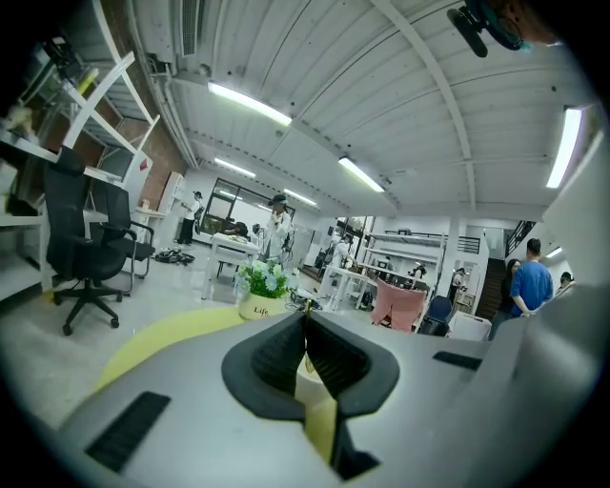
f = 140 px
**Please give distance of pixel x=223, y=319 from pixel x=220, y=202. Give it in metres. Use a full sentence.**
A straight line from pixel x=223, y=319 to pixel x=220, y=202 would be 5.42m long.

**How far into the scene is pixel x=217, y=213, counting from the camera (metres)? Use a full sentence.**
From where the picture was taken, pixel x=217, y=213 is about 4.69m away.

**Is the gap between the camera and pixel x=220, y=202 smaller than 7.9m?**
Yes

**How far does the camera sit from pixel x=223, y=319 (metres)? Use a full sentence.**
Pixel x=223, y=319 sits 0.34m from the camera.

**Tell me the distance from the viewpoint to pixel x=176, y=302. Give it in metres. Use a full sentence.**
Pixel x=176, y=302 sits 1.32m from the camera.

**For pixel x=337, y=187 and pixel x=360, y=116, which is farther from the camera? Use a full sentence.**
Of pixel x=337, y=187 and pixel x=360, y=116, the one sitting further away is pixel x=337, y=187.

